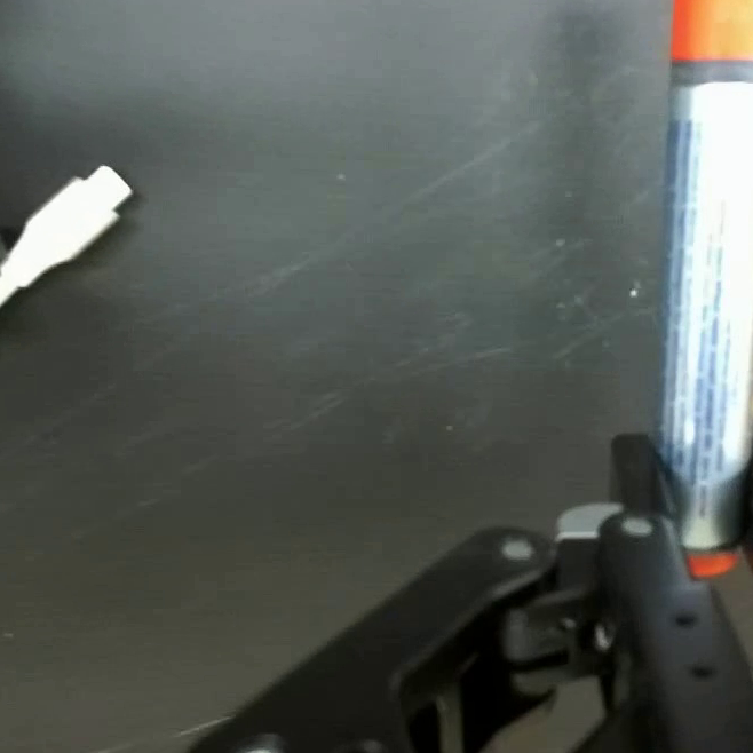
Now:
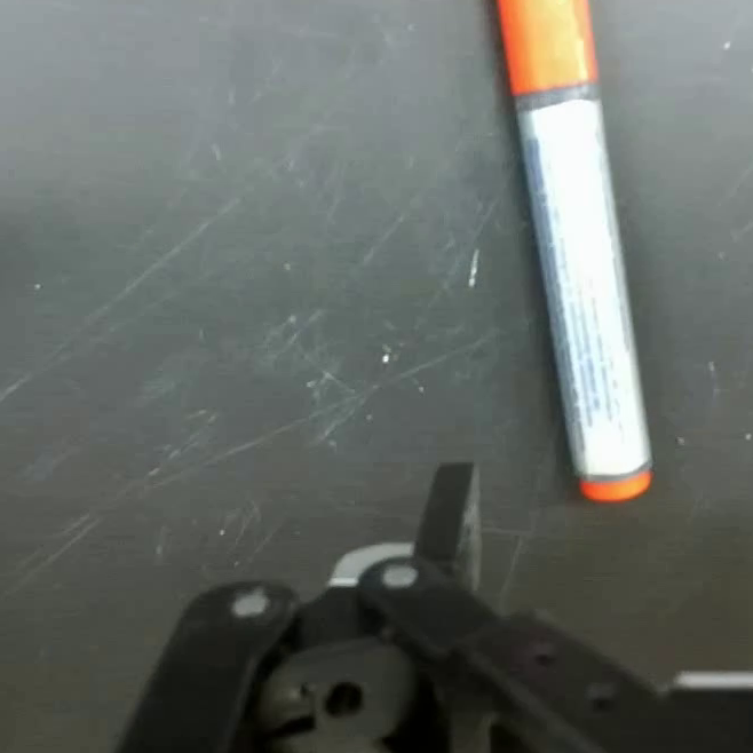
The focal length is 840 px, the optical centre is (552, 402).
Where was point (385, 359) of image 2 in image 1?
[632, 293]
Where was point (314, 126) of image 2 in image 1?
[623, 66]
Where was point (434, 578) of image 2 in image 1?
on the gripper
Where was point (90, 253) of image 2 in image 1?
[395, 153]
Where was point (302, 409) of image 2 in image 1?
[548, 327]
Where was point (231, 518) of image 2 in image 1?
[461, 417]
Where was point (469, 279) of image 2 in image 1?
hidden
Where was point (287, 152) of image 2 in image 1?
[593, 87]
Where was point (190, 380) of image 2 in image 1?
[455, 285]
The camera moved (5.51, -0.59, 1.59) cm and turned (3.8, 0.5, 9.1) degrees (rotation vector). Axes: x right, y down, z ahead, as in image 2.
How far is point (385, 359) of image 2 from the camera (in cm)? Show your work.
Same point in image 1: (632, 293)
Lens distortion: small
Without the rotation = (632, 293) rotated by (-3.8, -0.5, -9.1) degrees = (610, 338)
Shift in x = 610 - 385 = 225 px
Pixels from centre = 610 - 552 = 58 px
Depth = (focal length * move right - pixels from centre * move ahead) / shift = (840 * 5.51 - 58 * 1.59) / 225 = (4628.4 - 92.22) / 225 = 4536.18 / 225 = 20.2 cm
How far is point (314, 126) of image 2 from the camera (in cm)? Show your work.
Same point in image 1: (623, 66)
Lens distortion: small
Without the rotation = (623, 66) rotated by (-3.8, -0.5, -9.1) degrees = (566, 123)
Shift in x = 566 - 314 = 252 px
Pixels from centre = 566 - 552 = 14 px
Depth = (focal length * move right - pixels from centre * move ahead) / shift = (840 * 5.51 - 14 * 1.59) / 252 = (4628.4 - 22.26) / 252 = 4606.14 / 252 = 18.3 cm
